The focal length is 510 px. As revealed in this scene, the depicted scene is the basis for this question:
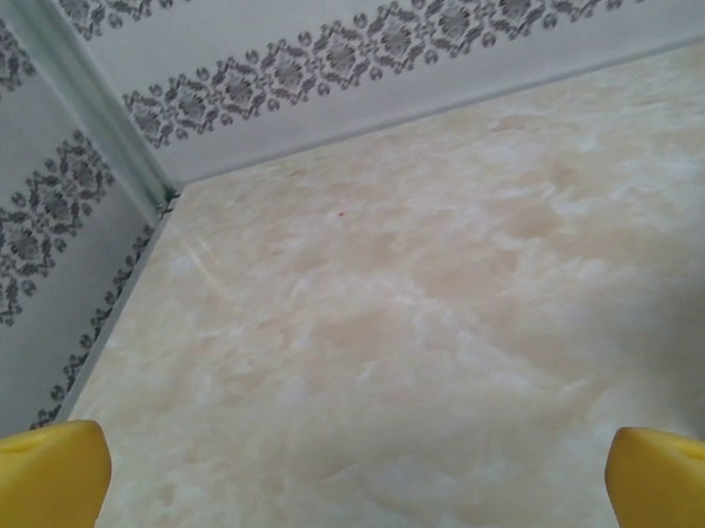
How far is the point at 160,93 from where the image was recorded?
565 millimetres

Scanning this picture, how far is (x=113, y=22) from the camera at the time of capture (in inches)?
20.30

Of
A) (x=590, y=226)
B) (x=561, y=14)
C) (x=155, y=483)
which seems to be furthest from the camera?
(x=561, y=14)

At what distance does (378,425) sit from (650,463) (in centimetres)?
21.0

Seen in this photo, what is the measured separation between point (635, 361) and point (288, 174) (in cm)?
37.3

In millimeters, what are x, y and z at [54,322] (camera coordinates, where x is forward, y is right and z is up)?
(460, -275, -54)

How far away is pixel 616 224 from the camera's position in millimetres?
331

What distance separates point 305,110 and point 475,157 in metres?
0.221

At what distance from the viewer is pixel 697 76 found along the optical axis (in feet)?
1.387

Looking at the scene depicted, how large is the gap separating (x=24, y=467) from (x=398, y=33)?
522 mm

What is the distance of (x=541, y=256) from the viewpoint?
0.332 meters

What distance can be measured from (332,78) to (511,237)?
0.295 meters

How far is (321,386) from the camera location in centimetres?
31.3

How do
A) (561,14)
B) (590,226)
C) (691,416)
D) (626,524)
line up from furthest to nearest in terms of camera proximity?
(561,14)
(590,226)
(691,416)
(626,524)

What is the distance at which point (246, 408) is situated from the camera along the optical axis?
31.9 cm

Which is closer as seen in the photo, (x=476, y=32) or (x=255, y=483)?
(x=255, y=483)

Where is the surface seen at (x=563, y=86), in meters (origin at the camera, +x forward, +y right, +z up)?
(0.481, 0.203, 0.171)

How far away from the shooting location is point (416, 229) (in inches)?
15.55

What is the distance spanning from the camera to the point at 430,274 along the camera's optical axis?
0.354 metres

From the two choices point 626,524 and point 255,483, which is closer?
point 626,524

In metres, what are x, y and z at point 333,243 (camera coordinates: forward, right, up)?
(0.416, -0.016, 0.017)

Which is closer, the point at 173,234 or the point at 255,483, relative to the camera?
the point at 255,483

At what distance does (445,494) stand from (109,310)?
42.3cm
